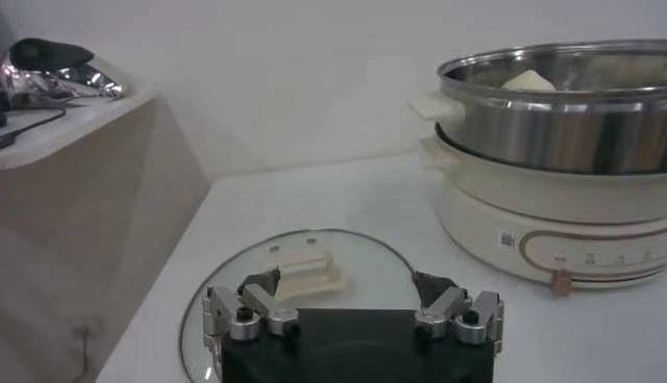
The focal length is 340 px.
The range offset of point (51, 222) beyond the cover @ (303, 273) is forty centimetres.
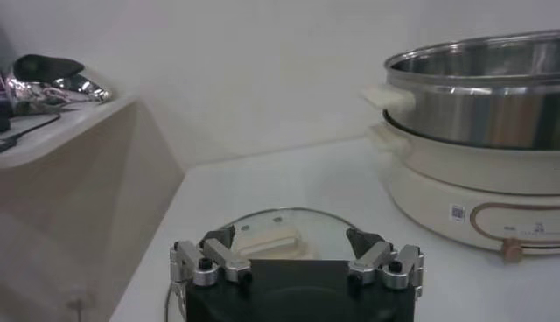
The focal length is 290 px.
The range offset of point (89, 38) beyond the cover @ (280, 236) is twenty-three centimetres.
